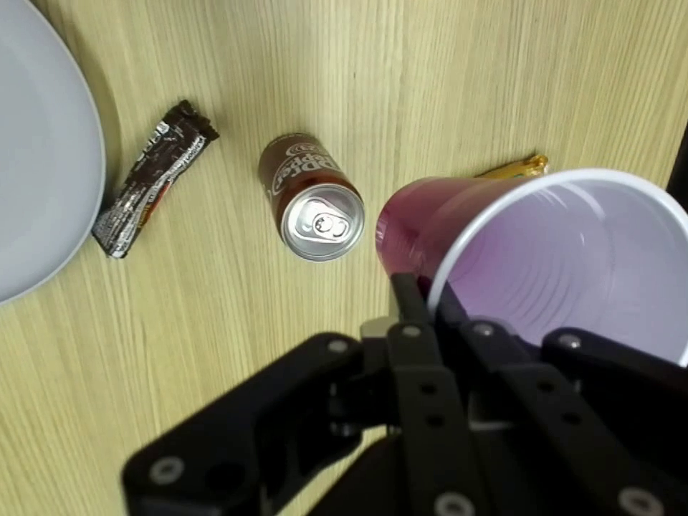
direct distance the dark candy bar at (154,181)–the soda can at (312,196) (meters) = 0.136
direct distance the surface at (640,107)–the surface at (190,391) (meters) = 0.475
direct distance the surface at (268,354)–the surface at (125,134) (meters) = 0.234
